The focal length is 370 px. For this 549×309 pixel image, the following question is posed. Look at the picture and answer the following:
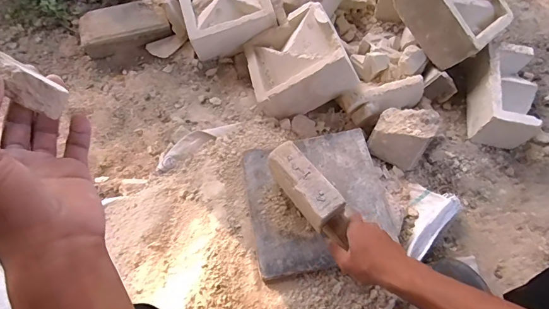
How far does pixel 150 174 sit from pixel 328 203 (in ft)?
1.291

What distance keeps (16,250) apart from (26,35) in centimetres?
97.8

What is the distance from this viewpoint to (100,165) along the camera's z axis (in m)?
0.794

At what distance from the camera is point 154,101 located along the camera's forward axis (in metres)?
0.860

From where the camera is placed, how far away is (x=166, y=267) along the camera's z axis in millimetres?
654

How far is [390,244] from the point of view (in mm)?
516

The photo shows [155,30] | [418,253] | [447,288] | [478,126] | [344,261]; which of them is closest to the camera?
[447,288]

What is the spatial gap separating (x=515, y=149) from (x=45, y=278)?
0.881 m

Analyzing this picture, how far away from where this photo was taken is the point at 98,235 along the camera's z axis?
244 mm

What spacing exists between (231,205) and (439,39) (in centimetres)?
55.3

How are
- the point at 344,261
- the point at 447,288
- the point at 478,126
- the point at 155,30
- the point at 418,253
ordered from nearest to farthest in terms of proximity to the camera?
the point at 447,288 → the point at 344,261 → the point at 418,253 → the point at 478,126 → the point at 155,30

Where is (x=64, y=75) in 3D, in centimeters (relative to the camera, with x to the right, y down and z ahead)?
(-50.9, -19.2, 90.3)

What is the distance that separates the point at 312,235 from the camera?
642 mm

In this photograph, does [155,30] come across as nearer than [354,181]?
No

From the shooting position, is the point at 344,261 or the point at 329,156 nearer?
the point at 344,261

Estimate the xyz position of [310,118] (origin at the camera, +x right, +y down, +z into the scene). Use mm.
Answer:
(82, -82, 839)

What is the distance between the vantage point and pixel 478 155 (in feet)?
2.619

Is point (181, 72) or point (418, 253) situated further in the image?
point (181, 72)

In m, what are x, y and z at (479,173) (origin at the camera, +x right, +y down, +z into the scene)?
(0.427, 0.040, 0.779)

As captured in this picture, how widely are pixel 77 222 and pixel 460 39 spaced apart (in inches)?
30.64

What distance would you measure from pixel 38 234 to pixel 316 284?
0.504 metres

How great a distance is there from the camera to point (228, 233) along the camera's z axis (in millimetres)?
652

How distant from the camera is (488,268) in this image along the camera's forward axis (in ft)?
2.251
